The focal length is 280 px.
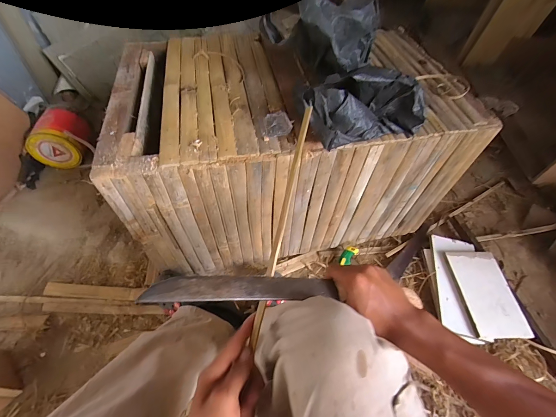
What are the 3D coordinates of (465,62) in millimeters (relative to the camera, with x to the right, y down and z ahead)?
(1102, -862, 1646)

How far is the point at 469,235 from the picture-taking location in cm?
89.1

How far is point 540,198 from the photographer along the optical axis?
1093mm

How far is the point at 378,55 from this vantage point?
2.305ft

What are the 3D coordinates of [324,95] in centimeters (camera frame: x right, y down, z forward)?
(7.4, -17.9, 44.3)

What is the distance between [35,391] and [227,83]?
32.35 inches

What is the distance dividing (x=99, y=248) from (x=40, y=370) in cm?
31.7

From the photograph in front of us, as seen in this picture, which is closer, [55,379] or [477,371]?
[477,371]

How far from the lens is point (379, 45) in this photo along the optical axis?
0.735 m

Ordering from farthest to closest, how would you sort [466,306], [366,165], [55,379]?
[466,306]
[55,379]
[366,165]

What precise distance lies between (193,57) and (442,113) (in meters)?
0.574

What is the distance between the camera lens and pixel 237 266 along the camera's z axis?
2.636ft

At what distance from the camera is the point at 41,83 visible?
1.120m

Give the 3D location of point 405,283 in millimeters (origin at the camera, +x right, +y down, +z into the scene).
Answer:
(369, 218, 809)

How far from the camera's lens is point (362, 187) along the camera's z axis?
24.60 inches

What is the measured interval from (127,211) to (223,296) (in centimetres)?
33.0

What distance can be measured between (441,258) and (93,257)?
102.5 centimetres

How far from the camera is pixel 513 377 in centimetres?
29.3

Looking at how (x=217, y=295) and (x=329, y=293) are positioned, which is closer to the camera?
(x=217, y=295)

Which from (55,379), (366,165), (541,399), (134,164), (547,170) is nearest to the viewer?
(541,399)

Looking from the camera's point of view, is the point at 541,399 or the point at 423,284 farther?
the point at 423,284

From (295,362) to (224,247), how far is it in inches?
18.82

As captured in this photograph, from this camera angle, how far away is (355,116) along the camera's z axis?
463 mm
